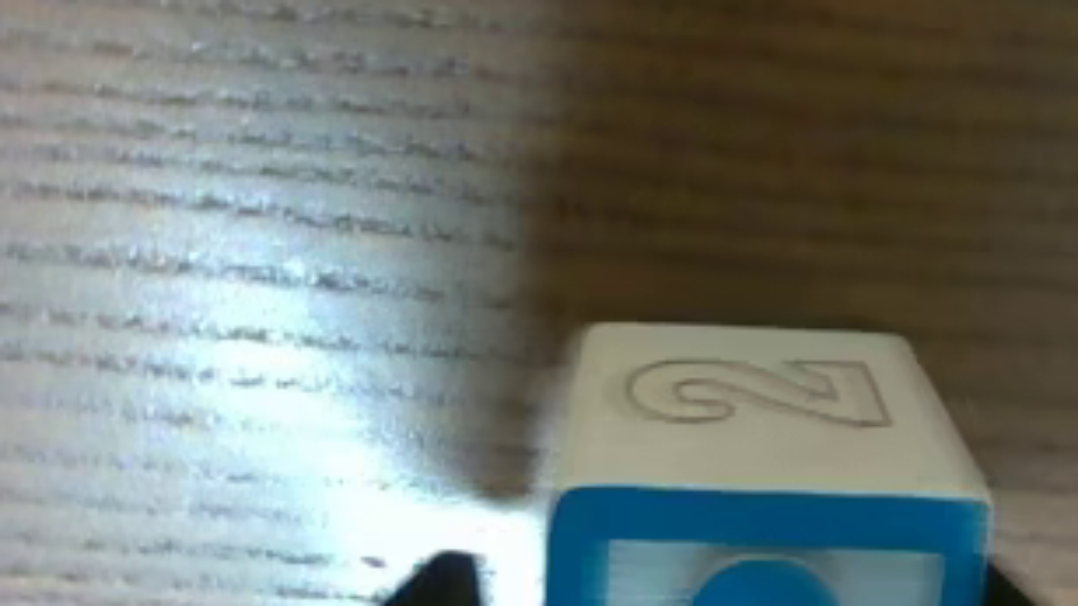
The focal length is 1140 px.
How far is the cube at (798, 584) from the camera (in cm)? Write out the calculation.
Physical size ≈ 2.9 cm
Edges: (546, 576), (976, 591)
Apparent size = sqrt((976 - 546)^2 + (591 - 576)^2) = 430 px
Depth = focal length * physical size / apparent size = 1140 * 2.9 / 430 = 7.7 cm
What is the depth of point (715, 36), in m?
0.10
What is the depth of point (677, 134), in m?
0.10
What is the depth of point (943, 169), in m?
0.10
